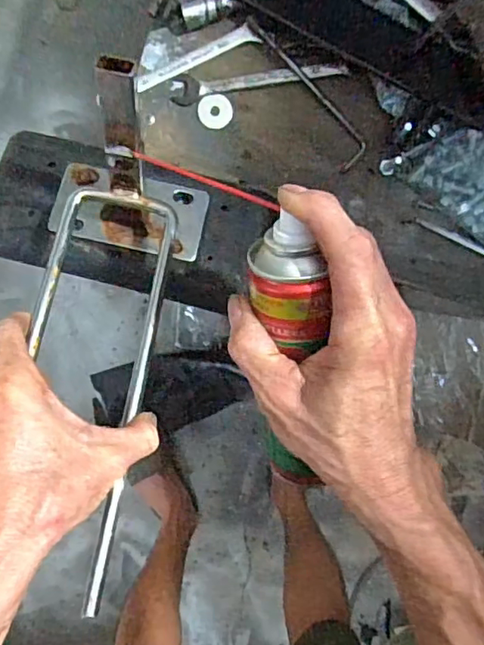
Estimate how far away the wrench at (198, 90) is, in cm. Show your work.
Opposite edges: (169, 98), (343, 65)
True size across the view ≈ 15.3 cm
Size in pixels = sqrt((343 - 169)^2 + (98 - 65)^2) = 177 px
Focal length ≈ 550 px
Distance from the camera = focal length * true size / size in pixels = 550 * 15.3 / 177 = 47.5 cm
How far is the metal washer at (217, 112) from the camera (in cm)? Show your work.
Opposite edges: (196, 111), (233, 111)
True size across the view ≈ 3.3 cm
Size in pixels = 233 - 196 = 37 px
Distance from the camera = focal length * true size / size in pixels = 550 * 3.3 / 37 = 49.1 cm
